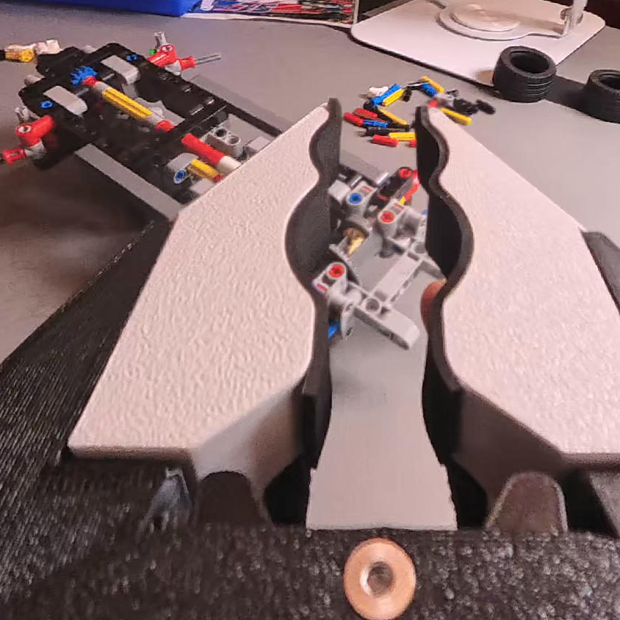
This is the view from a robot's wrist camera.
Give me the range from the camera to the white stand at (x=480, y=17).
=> 47.4cm.
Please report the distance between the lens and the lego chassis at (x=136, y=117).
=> 25.9cm.
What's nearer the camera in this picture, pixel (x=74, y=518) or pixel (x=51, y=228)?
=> Pixel (x=74, y=518).
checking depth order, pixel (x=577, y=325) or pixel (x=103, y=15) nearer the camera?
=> Pixel (x=577, y=325).
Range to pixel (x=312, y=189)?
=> 10.1cm.
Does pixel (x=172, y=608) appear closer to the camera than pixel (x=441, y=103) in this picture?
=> Yes.
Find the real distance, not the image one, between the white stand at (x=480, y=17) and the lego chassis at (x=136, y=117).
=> 36.1cm.
